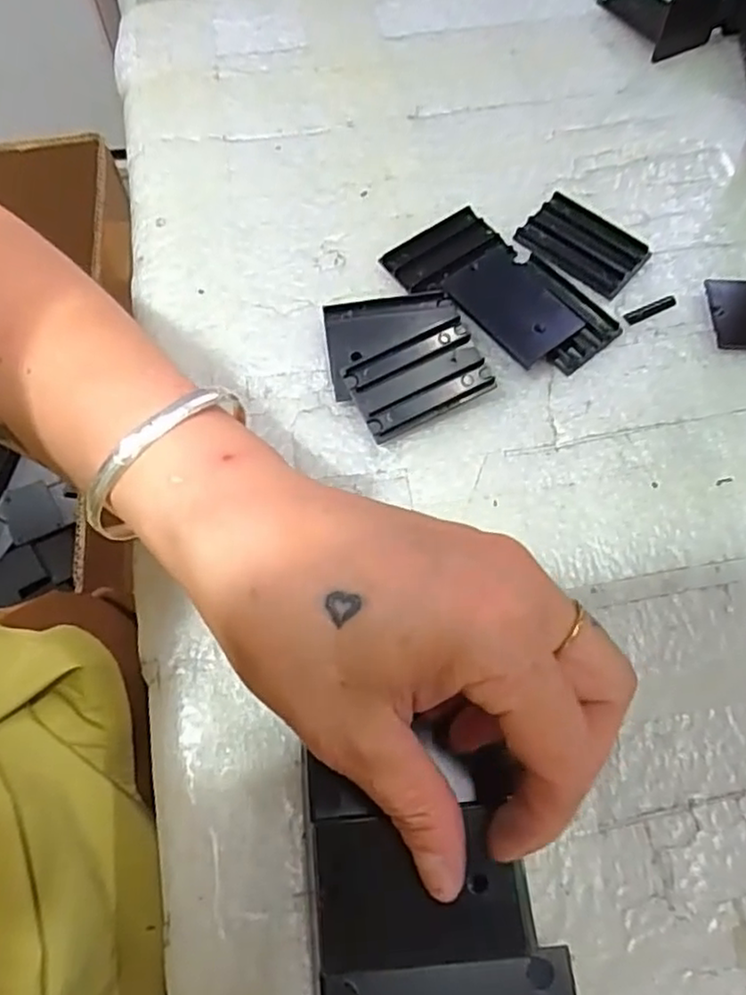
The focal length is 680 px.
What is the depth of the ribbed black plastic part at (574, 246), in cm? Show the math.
Endpoints: (533, 214), (633, 276)
Real span ≈ 5.5 cm
Span in the image = √((633 - 533)² + (276 - 214)²) = 118 px
Distance = focal length × real span / span in the image = 680 × 5.5 / 118 = 31.7 cm
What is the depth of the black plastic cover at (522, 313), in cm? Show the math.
Endpoints: (471, 263), (555, 348)
Real span ≈ 5.3 cm
Span in the image = √((555 - 471)² + (348 - 263)²) = 120 px
Distance = focal length × real span / span in the image = 680 × 5.3 / 120 = 30.0 cm
